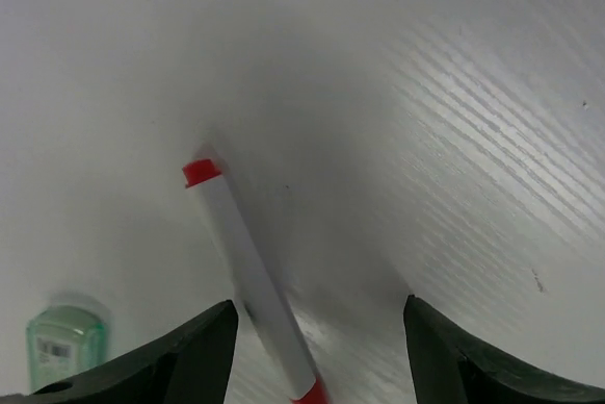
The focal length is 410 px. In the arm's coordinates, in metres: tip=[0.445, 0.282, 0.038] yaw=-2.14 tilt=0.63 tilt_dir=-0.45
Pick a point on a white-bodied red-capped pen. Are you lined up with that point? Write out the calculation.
White-bodied red-capped pen: pixel (268, 309)
Spot straight below the gripper: (322, 300)
Gap right in the image ≈ -0.020 m
Gap up in the image ≈ -0.004 m
Image right, in the arm's axes = (cos(yaw), sin(yaw)) = (cos(-2.14), sin(-2.14)) = (-0.539, -0.842)
Image up, in the arm's axes = (-sin(yaw), cos(yaw)) = (0.842, -0.539)
Move = gap right × image right + gap up × image up = -0.020 × (-0.539, -0.842) + (-0.004) × (0.842, -0.539) = (0.007, 0.019) m
Target = tip + move = (0.445, 0.282) + (0.007, 0.019) = (0.452, 0.301) m
Distance to move = √(0.007² + 0.019²) = 0.02025 m
Lined up (within 0.02 m)? 0.02025 ≥ 0.02, so no
